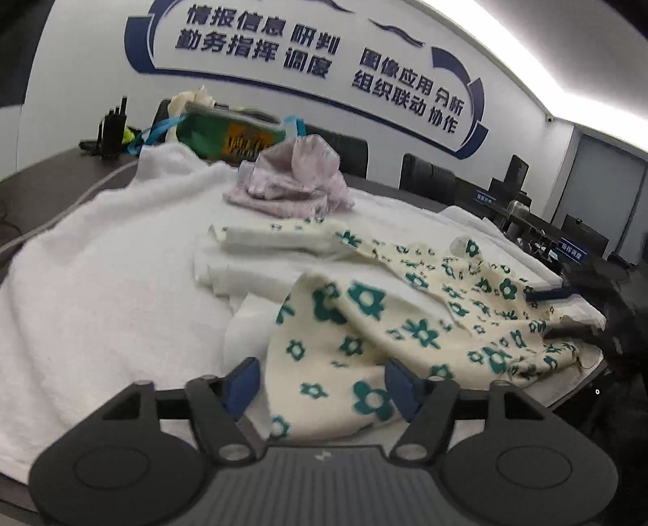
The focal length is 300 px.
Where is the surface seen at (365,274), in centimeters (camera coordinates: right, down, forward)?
(4.3, -1.9, 31.5)

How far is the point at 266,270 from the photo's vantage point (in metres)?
0.242

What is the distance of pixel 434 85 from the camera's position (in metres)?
2.516

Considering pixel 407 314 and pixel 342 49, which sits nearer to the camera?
pixel 407 314

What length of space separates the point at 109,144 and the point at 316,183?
1.870 ft

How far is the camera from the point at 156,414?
0.071 meters

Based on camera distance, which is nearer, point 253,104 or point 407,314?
point 407,314

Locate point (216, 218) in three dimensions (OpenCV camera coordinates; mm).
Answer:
(-135, -93, 352)

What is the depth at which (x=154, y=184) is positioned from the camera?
348 mm

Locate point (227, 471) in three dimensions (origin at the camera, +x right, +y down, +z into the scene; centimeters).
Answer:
(-1.9, 3.6, 5.0)

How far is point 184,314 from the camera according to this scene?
19.2 centimetres

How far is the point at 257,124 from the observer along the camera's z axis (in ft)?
2.145

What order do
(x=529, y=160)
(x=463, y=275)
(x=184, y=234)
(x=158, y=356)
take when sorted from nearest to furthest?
(x=158, y=356) → (x=184, y=234) → (x=463, y=275) → (x=529, y=160)

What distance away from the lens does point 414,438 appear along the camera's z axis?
6.3cm

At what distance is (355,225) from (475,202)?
2.872 meters

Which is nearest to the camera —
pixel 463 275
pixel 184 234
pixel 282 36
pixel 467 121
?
pixel 184 234

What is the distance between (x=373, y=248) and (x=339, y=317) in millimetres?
175

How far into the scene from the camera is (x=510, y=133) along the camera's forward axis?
306.1 centimetres

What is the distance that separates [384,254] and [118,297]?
0.957 ft

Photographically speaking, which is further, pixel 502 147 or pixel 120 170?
pixel 502 147

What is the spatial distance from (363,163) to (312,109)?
1.062 m

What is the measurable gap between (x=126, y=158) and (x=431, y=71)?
3.181 m

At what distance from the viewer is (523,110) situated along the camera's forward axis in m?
2.897
